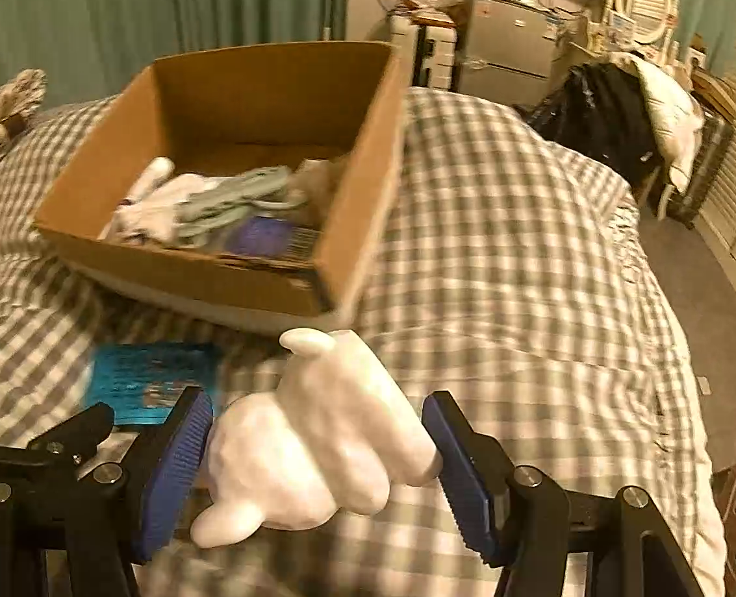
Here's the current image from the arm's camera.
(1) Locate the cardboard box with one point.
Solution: (215,271)
